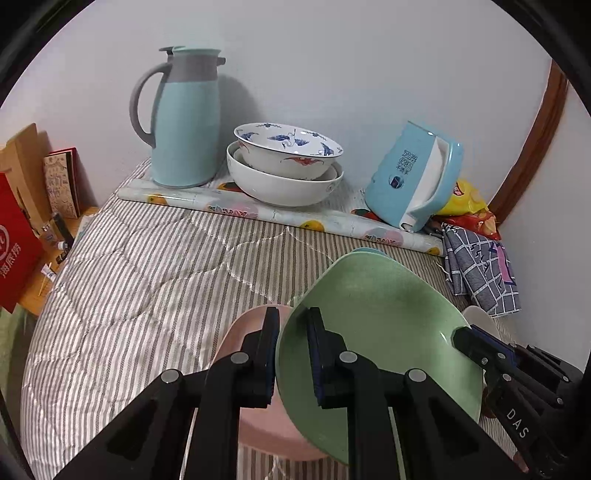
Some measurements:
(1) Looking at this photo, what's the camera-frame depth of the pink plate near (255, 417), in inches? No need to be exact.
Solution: Looks like 7 inches.
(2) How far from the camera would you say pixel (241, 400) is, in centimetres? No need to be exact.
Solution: Pixel (241, 400) sits about 7 centimetres away.
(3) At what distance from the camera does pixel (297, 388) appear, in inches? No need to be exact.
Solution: Its depth is about 4 inches.
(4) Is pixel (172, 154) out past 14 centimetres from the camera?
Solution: Yes
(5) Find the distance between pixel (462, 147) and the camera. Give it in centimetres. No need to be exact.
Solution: Close to 25 centimetres.
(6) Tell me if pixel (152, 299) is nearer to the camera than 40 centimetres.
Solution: Yes
